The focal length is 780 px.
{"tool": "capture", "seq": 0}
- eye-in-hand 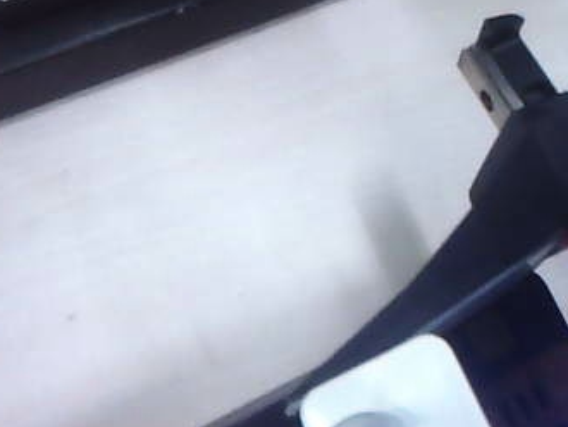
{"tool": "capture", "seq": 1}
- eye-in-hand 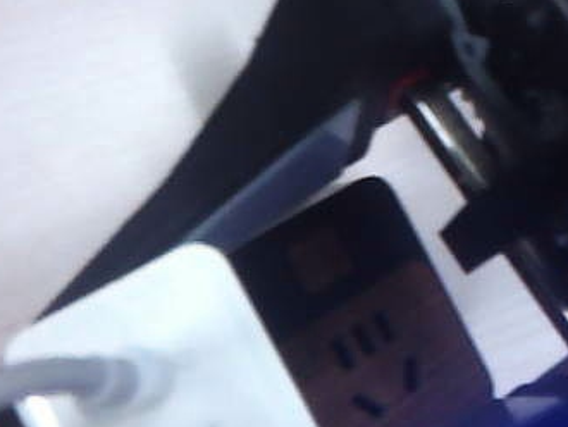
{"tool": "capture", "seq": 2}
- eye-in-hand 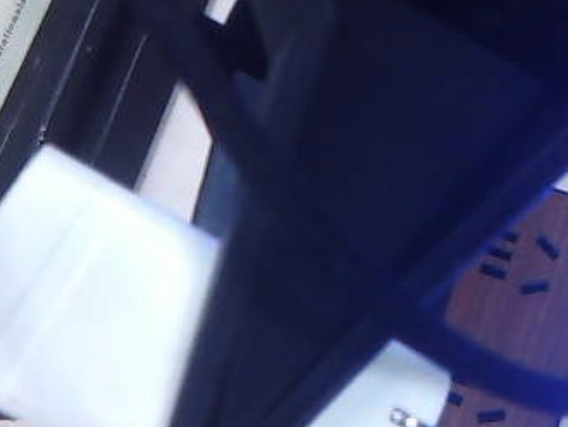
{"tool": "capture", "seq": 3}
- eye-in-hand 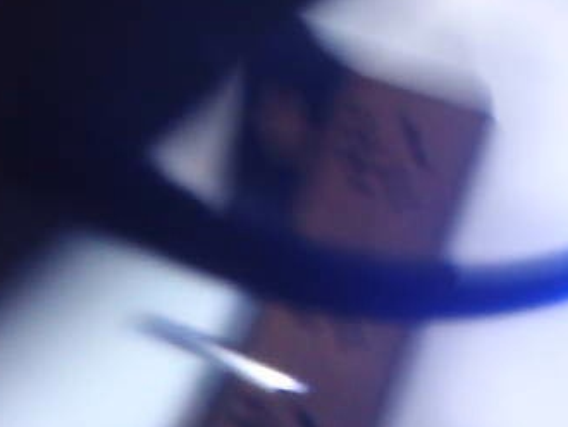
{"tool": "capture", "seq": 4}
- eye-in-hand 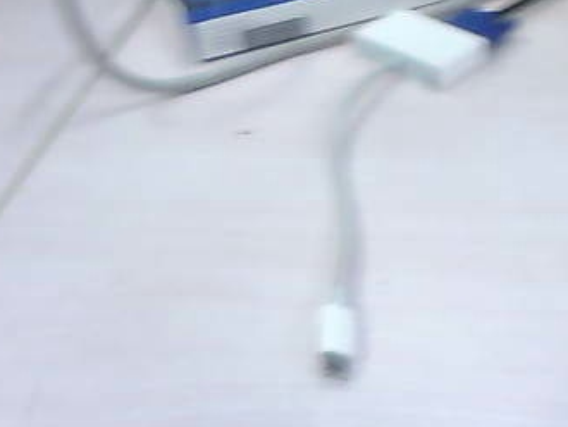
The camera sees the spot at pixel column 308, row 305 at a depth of 11.0 inches.
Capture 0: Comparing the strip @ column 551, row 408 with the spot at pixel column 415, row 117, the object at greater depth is the spot at pixel column 415, row 117.
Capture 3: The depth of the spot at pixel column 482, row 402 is 9.2 inches.
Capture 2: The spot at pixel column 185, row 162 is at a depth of 12.8 inches.
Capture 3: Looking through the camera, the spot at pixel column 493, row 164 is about 9.4 inches away.
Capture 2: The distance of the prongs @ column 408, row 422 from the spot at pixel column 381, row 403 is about 0.2 inches.
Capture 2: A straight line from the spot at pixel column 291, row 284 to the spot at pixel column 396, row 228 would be 0.6 inches long.
